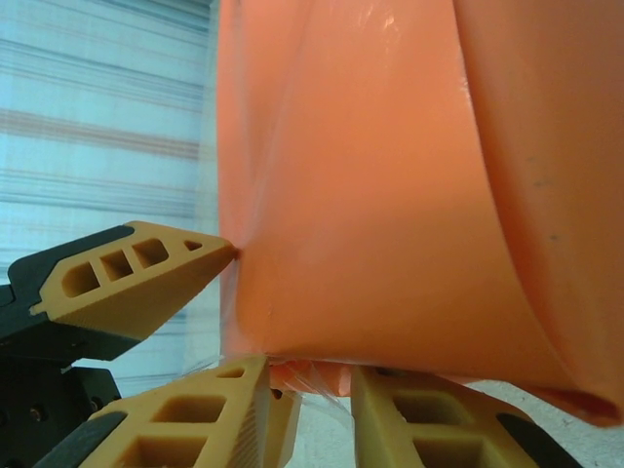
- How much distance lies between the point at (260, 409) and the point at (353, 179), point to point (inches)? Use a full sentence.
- The direct distance between the point at (260, 409) and the point at (353, 179) works out to 2.1 in.
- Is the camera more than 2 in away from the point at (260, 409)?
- Yep
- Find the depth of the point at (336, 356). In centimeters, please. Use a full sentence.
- Seen from the camera, the point at (336, 356) lies at a depth of 7.6 cm.
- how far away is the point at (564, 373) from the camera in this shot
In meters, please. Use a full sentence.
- Relative to the camera, the point at (564, 373) sits at a depth of 0.046 m.
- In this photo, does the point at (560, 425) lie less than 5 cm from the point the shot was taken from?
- Nope
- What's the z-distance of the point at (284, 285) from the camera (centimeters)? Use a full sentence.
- In camera coordinates, the point at (284, 285) has a depth of 9.1 cm.
